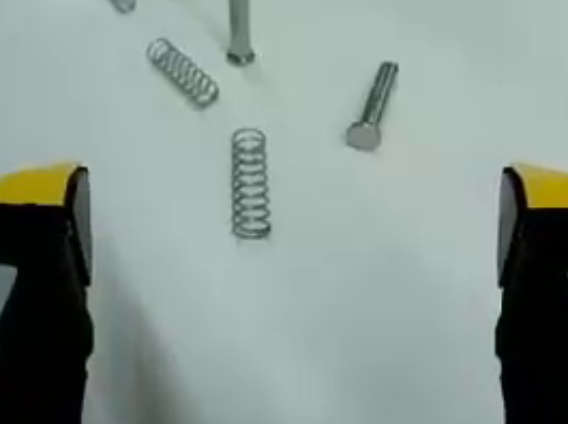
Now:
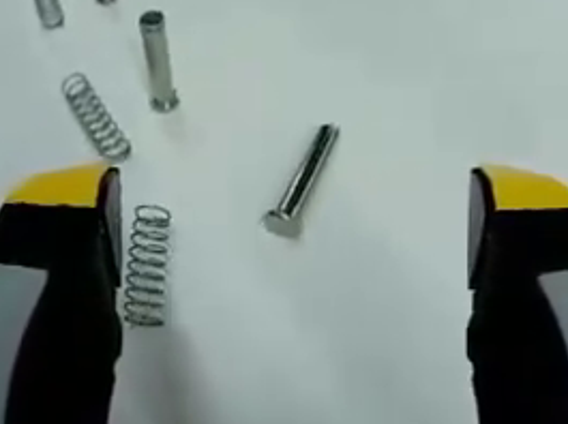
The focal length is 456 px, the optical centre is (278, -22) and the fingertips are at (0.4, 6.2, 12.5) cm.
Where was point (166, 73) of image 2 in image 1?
[245, 30]
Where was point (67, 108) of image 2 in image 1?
[152, 69]
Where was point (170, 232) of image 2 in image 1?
[266, 151]
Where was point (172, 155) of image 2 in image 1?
[256, 95]
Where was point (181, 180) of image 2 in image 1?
[267, 113]
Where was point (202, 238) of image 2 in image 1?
[294, 154]
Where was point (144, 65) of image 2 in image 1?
[224, 25]
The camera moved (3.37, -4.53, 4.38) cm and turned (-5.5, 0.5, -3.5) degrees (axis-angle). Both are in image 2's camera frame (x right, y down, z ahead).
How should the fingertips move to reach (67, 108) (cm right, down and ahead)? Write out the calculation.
Same point in image 1: (152, 69)
Lens distortion: too large to triangulate
Estimated depth ≈ 21.6 cm
Right of the camera ≈ -11.2 cm
Down from the camera ≈ 6.9 cm
From the fingertips = (right, down, depth) - fingertips = (-11.2, 6.9, 21.6) - (0.4, 6.2, 12.5) = (-11.6, 0.7, 9.1) cm
If I closed now, would that point be between the fingertips? no
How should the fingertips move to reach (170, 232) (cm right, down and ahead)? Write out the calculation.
Same point in image 1: (266, 151)
Lens distortion: too large to triangulate
Estimated depth ≈ 16.8 cm
Right of the camera ≈ -4.6 cm
Down from the camera ≈ 10.8 cm
From the fingertips = (right, down, depth) - fingertips = (-4.6, 10.8, 16.8) - (0.4, 6.2, 12.5) = (-5.0, 4.6, 4.3) cm
If I closed now, would that point be between the fingertips? no
